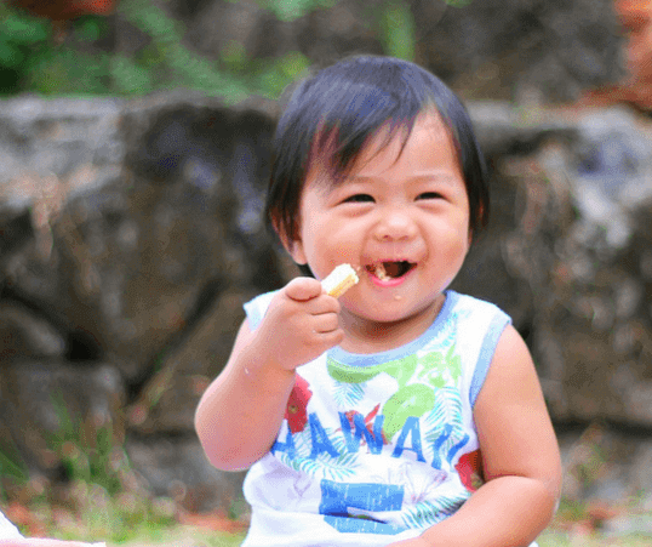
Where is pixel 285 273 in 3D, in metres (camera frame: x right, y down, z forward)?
(-0.16, 0.00, 3.88)

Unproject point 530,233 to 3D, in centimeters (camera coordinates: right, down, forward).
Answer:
(83, -16, 399)

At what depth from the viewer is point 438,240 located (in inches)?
75.8

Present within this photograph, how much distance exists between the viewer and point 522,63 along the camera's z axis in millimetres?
5228

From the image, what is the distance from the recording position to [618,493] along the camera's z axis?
4033mm

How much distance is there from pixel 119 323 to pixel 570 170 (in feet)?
6.42

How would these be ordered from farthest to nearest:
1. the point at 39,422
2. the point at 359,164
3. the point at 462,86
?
1. the point at 462,86
2. the point at 39,422
3. the point at 359,164

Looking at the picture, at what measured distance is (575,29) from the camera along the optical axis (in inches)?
203

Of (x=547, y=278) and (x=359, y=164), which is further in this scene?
(x=547, y=278)

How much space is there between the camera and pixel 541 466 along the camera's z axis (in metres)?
1.92

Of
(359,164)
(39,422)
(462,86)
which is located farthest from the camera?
(462,86)

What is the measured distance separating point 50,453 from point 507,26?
3253 mm

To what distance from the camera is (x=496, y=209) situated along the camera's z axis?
3.96m

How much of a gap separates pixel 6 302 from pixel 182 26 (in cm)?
223

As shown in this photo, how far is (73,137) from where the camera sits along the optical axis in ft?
12.4

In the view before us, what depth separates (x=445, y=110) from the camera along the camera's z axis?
78.9 inches

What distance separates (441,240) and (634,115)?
3277mm

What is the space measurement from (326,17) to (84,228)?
2218mm

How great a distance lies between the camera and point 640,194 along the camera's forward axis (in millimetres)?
4093

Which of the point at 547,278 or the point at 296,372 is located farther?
the point at 547,278

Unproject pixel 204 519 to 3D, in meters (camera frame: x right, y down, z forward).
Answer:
(-0.47, 0.95, 3.68)

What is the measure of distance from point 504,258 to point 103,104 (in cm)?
172

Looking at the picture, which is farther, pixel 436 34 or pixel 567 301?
pixel 436 34
